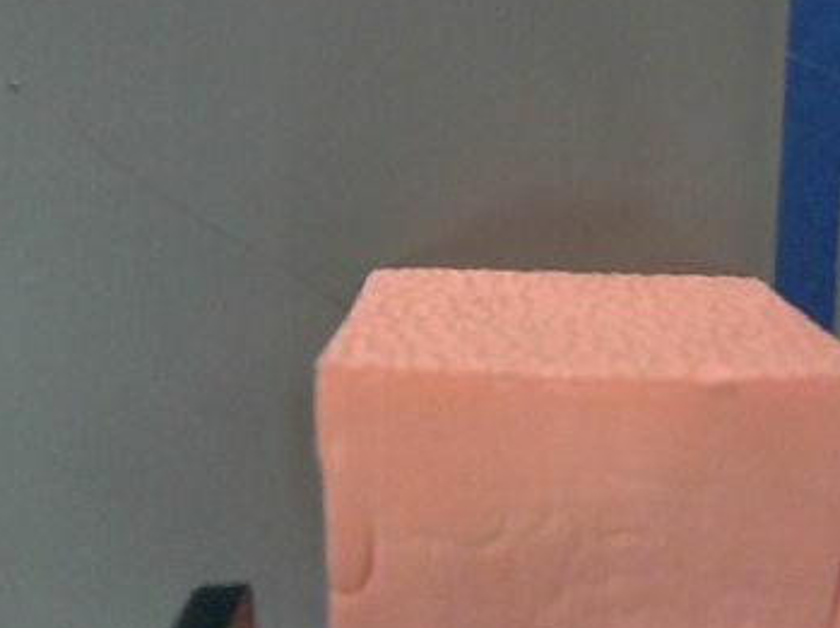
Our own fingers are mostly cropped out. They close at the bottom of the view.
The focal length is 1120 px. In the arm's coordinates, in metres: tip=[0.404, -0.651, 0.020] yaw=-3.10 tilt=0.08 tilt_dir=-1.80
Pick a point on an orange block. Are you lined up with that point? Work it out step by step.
Orange block: pixel (605, 537)
Where the gripper would land: (584, 606)
Error right in the picture ≈ -0.001 m
Error up in the picture ≈ 0.024 m
Picture right, in the arm's axes = (cos(yaw), sin(yaw)) = (cos(-3.10), sin(-3.10)) = (-0.999, -0.042)
Picture up, in the arm's axes = (-sin(yaw), cos(yaw)) = (0.042, -0.999)
Move = error right × picture right + error up × picture up = -0.001 × (-0.999, -0.042) + 0.024 × (0.042, -0.999) = (0.002, -0.024) m
Target = tip + move = (0.404, -0.651) + (0.002, -0.024) = (0.406, -0.675) m
Distance to move = √(0.002² + (-0.024)²) = 0.024 m
Lined up (within 0.02 m)? 0.024 ≥ 0.02, so no
